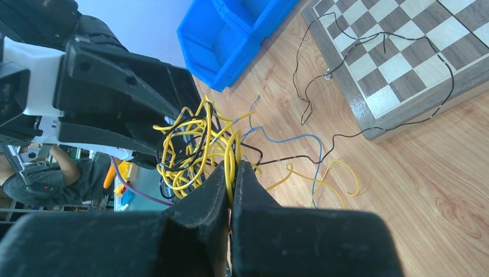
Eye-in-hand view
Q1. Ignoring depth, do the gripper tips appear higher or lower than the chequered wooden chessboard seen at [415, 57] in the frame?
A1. In the frame, the gripper tips appear lower than the chequered wooden chessboard seen at [415, 57].

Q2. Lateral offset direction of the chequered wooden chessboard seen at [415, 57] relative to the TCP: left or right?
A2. In the photo, the chequered wooden chessboard seen at [415, 57] is found to the right of the gripper.

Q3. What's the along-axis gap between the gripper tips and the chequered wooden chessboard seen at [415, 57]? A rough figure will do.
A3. Along the tool axis, the chequered wooden chessboard seen at [415, 57] sits beyond the tool tip by 7 in.

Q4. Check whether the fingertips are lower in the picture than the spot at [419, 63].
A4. Yes.

